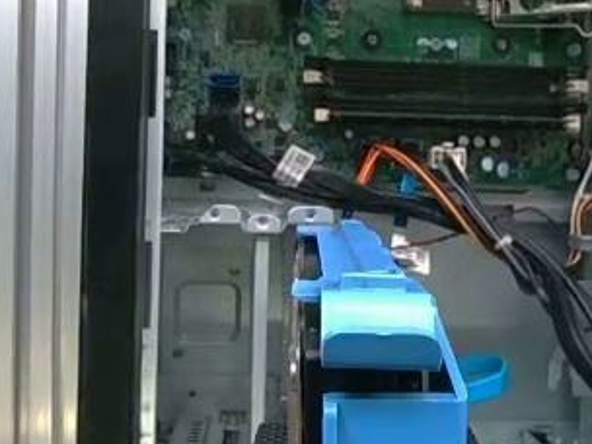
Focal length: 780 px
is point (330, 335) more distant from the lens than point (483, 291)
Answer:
no
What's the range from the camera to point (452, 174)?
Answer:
Depth: 40.0 cm.
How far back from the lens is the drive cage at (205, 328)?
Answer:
Roughly 44.9 cm.
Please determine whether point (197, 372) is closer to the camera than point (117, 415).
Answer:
no
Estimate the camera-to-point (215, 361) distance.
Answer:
It's 44.9 cm away.
